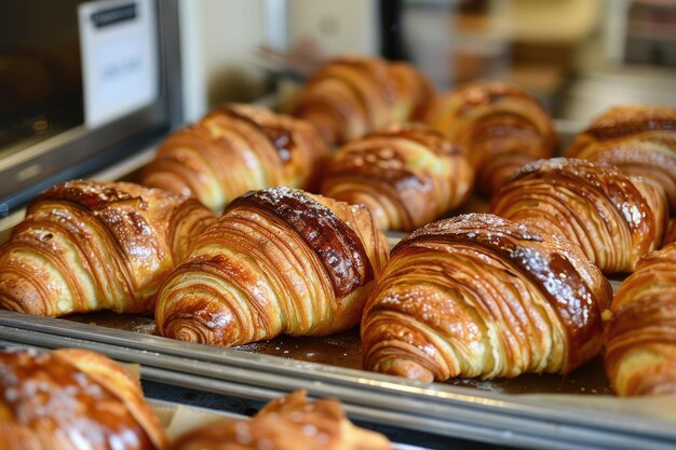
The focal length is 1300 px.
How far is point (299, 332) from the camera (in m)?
0.662
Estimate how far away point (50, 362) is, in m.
0.531
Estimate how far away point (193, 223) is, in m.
0.733
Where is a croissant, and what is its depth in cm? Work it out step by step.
Position in the image: (483, 302)
Endpoints: (364, 313), (610, 294)
Size in pixels = √((610 − 364)² + (313 − 294)²) = 247 px
Real size ≈ 11.5 cm
Distance from the camera = focal length × real size ÷ size in pixels = 1300 × 11.5 ÷ 247 = 60.5 cm
